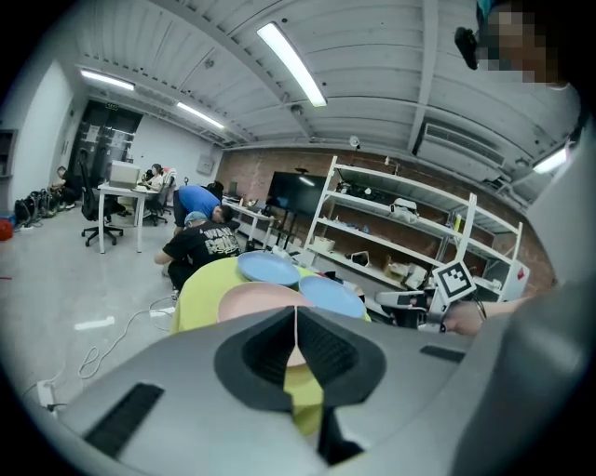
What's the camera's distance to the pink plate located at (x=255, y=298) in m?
0.35 m.
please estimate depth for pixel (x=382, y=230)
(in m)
2.10 m.
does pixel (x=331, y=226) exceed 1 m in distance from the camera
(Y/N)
Y.
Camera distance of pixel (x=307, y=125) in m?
2.43 m.
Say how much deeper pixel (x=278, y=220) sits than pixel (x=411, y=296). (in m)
2.84 m.
